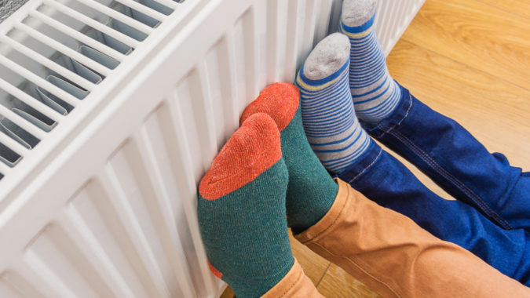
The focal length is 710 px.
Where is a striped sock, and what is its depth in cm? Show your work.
Position in the image: (330, 105)
Edges: (323, 39), (338, 171)
Size in the image = sqrt((338 - 323)^2 + (171 - 39)^2) = 133 px
Physical size: about 16.0 cm
Distance = focal length * physical size / size in the image = 710 * 16.0 / 133 = 85.4 cm
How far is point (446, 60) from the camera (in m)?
1.220
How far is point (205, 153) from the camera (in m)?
0.715
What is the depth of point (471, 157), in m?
0.906
